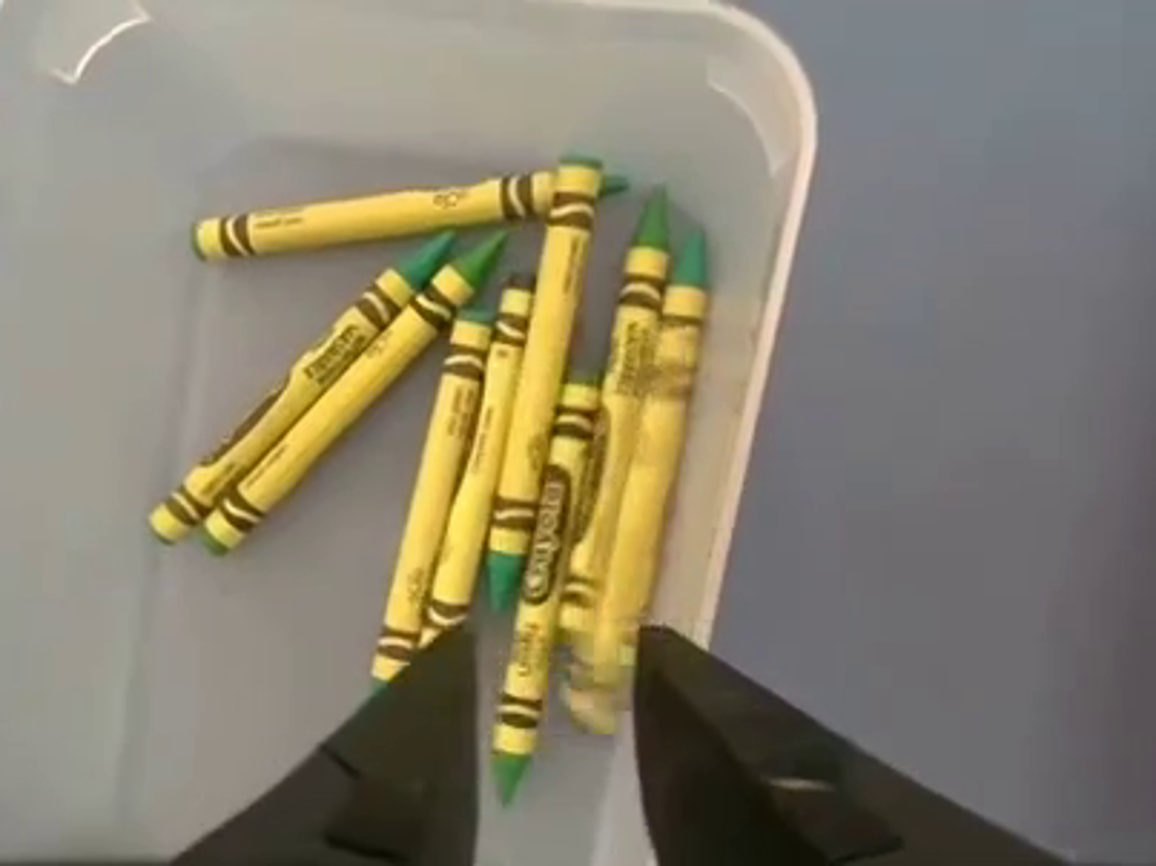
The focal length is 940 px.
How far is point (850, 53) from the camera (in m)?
0.178
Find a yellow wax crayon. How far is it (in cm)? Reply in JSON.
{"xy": [463, 543], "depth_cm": 19.1}
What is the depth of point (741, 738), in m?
0.076
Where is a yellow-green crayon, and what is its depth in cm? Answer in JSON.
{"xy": [374, 371], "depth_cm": 19.2}
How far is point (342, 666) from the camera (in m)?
0.208
